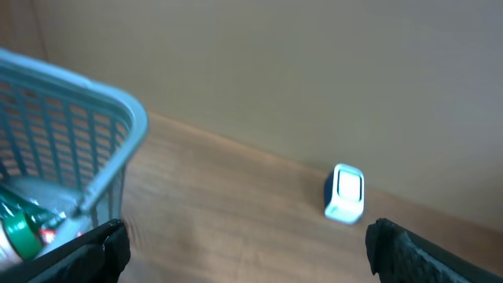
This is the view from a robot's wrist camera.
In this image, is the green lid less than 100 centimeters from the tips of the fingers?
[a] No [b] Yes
[b] Yes
